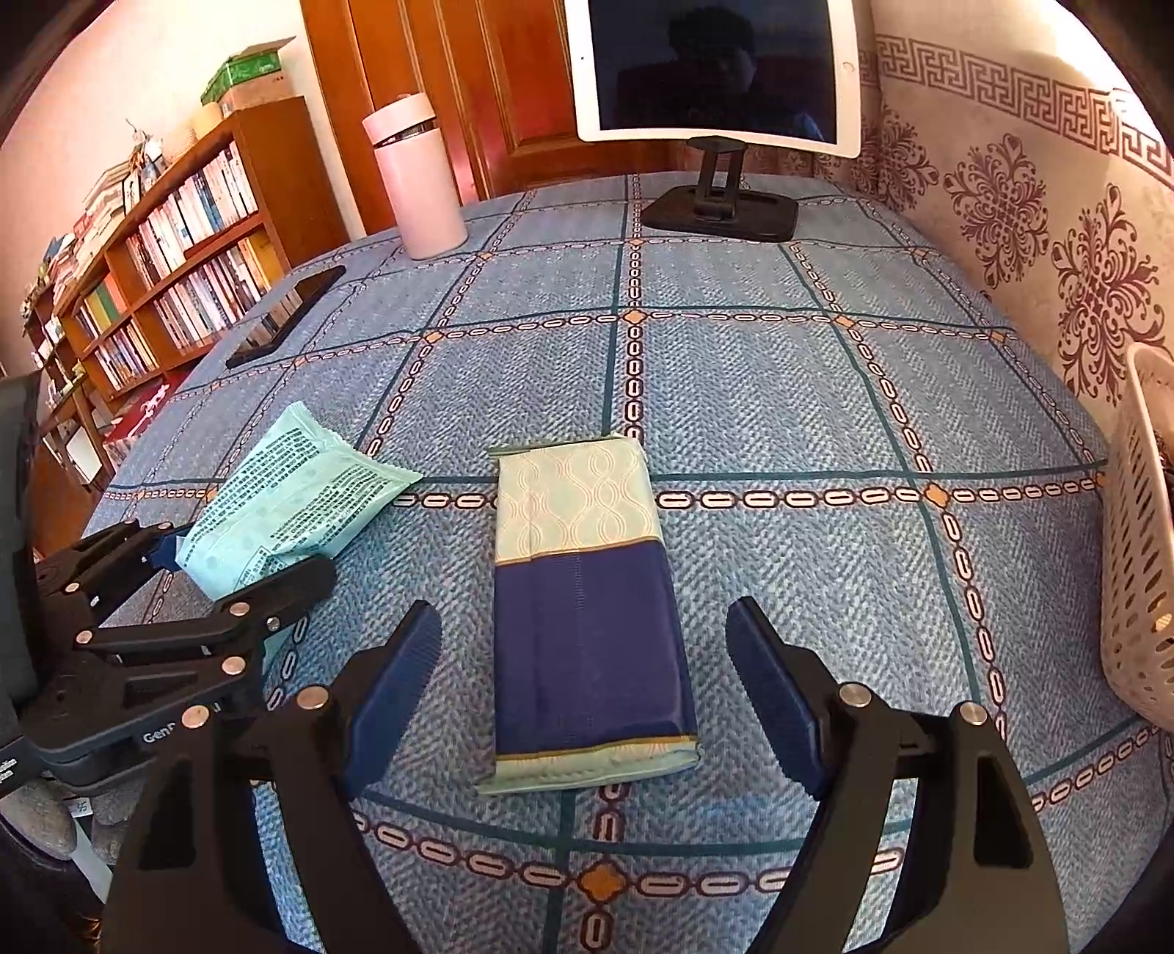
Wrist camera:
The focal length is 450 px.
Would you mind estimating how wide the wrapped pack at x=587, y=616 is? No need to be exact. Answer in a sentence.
The physical width of the wrapped pack at x=587, y=616 comes out to 5 cm.

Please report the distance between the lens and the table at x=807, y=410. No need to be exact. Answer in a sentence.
From the lens, the table at x=807, y=410 is about 18 cm away.

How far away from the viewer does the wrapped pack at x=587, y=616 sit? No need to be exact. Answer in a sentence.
The distance between the lens and the wrapped pack at x=587, y=616 is 12 cm.

